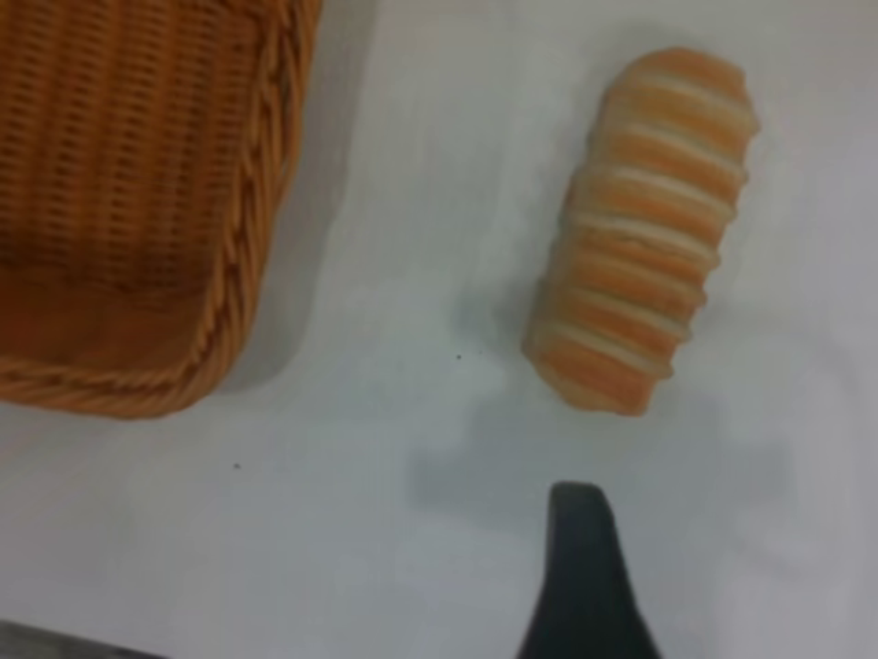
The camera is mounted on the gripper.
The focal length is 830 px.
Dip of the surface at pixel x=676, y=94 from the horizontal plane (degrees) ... 5
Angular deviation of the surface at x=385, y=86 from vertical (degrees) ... 90
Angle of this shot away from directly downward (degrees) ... 2
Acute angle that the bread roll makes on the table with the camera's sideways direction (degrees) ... 69
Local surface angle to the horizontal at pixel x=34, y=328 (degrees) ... 71
